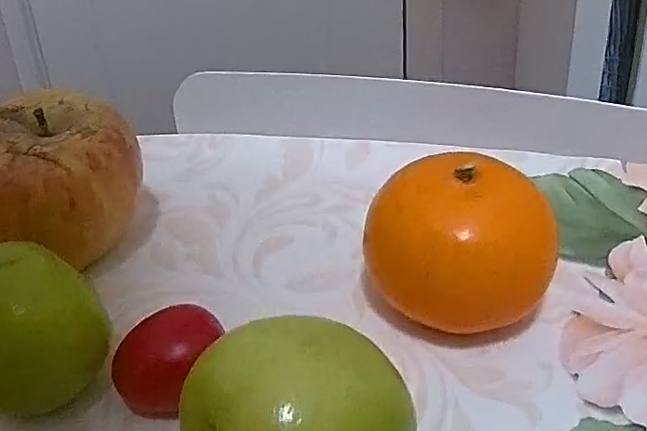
Which side of the big orange at x=459, y=234, left or right, should a spoon go if it must sit between the big orange at x=459, y=234 and the green apple at x=293, y=414 in the picture?
A. right B. left
B. left
To move the view from the big orange at x=459, y=234 over to the green apple at x=293, y=414, should the camera pan left or right?
A. right B. left
B. left
